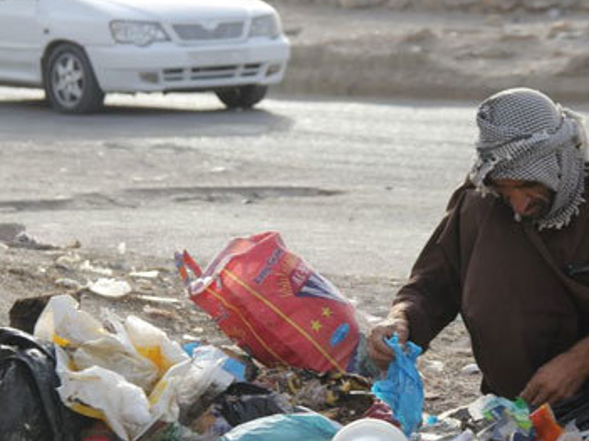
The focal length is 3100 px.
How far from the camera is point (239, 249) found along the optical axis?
960 cm

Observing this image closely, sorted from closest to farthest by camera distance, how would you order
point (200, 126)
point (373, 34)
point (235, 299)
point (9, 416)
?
1. point (9, 416)
2. point (235, 299)
3. point (200, 126)
4. point (373, 34)

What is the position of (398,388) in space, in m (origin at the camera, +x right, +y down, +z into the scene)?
(0.28, 0.45, 8.35)

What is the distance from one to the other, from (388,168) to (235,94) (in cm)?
603

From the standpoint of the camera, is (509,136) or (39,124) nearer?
(509,136)

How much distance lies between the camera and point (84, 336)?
8.16 metres

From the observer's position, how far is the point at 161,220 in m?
16.3

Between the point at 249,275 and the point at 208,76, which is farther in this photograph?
the point at 208,76

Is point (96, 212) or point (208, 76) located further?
point (208, 76)

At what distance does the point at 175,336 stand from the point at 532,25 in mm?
22332

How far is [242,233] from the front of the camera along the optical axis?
51.2 ft

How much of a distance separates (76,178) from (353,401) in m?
10.2

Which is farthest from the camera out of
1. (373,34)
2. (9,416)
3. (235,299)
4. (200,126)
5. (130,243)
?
(373,34)

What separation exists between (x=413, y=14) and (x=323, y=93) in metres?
8.47

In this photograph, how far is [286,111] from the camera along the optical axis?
82.6 ft

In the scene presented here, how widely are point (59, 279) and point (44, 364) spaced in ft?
13.4

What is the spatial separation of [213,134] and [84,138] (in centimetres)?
95

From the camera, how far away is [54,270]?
12.1 metres

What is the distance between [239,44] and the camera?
24293 millimetres

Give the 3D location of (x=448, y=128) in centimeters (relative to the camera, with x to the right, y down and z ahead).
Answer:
(113, -68, 2275)

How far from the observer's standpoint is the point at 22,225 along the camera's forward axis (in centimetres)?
1462

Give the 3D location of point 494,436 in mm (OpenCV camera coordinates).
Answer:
(516, 559, 7995)

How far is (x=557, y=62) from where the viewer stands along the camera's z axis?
27479 mm
